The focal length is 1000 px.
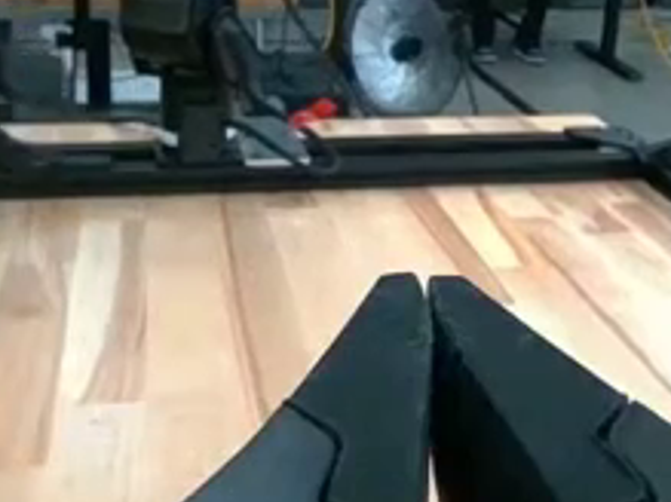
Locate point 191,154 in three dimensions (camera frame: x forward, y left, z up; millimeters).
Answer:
(759, 109, 75)

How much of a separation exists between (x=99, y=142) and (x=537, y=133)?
37.7 centimetres

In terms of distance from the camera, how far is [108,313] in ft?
1.91

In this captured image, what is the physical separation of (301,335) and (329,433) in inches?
19.60

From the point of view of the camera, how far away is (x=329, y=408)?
0.251 ft

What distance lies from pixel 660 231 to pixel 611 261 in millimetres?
76

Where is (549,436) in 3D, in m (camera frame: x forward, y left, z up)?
(0.073, -0.015, -0.013)

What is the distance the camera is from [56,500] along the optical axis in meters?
0.43

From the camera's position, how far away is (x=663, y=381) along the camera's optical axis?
1.760 ft

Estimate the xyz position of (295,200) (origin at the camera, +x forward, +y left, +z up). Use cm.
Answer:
(75.2, 3.0, 3.9)

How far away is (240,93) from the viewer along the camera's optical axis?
74.9 centimetres

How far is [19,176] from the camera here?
0.73 m

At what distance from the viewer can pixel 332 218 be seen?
0.72 meters

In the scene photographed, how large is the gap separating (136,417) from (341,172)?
0.34 metres

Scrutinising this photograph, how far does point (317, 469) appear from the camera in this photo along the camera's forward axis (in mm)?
67

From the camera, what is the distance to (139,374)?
1.728 feet
